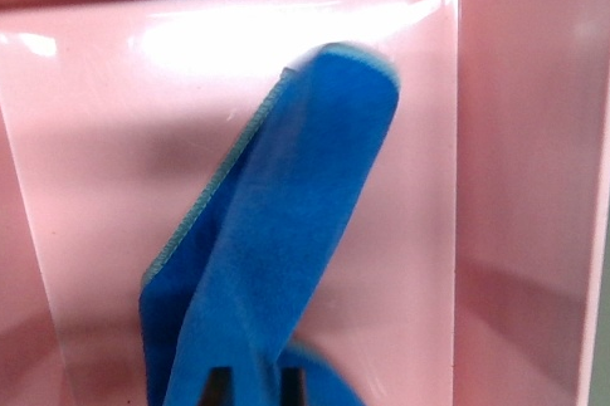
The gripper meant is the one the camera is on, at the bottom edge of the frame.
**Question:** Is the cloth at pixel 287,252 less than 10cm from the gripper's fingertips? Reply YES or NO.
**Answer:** YES

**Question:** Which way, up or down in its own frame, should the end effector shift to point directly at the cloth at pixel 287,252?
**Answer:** up

